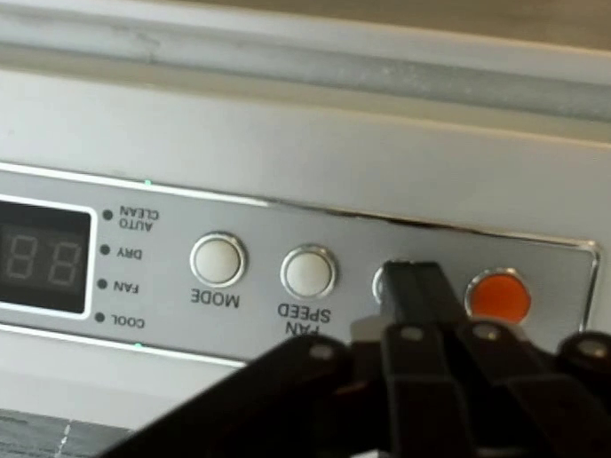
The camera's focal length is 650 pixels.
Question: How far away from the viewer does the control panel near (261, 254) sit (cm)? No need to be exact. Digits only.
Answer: 18

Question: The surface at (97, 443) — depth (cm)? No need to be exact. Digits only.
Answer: 23

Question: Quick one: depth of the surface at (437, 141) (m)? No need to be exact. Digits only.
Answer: 0.17

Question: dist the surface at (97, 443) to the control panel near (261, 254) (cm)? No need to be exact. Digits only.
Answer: 11

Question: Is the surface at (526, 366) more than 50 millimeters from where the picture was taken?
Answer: yes

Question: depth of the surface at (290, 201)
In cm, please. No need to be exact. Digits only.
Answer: 18

